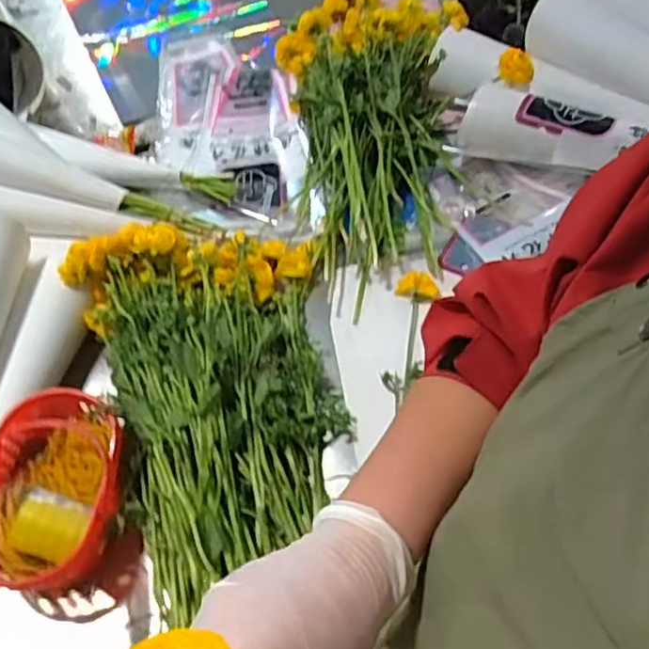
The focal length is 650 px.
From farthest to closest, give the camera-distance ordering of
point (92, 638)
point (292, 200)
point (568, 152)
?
point (292, 200), point (568, 152), point (92, 638)

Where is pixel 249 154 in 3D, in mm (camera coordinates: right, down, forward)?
(-123, -281, 1075)

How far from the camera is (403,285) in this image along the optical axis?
86.1 centimetres

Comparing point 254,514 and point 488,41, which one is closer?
point 254,514

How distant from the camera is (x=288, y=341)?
80.4 cm

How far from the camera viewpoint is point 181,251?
2.813 ft

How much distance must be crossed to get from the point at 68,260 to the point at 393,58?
22.55 inches

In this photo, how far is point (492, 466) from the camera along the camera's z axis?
295mm

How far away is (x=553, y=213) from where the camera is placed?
865mm

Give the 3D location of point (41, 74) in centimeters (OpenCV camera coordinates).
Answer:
(-51.5, -45.6, 119.7)

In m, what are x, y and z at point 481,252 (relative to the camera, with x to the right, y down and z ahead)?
(0.206, -0.095, 0.847)

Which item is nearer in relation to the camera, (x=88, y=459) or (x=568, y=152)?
(x=88, y=459)

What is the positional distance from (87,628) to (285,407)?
30.0cm

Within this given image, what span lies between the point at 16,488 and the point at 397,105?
69.1 cm

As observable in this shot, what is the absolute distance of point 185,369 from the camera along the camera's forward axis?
722 mm

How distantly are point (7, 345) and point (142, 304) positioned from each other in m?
0.21

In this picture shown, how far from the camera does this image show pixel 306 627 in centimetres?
28.4

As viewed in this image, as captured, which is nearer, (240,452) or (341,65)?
(240,452)

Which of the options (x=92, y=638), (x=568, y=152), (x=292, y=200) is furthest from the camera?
(x=292, y=200)

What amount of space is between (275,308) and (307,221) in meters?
0.17

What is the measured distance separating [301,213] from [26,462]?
48.5 cm

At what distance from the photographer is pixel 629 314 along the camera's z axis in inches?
10.63

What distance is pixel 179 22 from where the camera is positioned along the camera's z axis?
1.31 meters
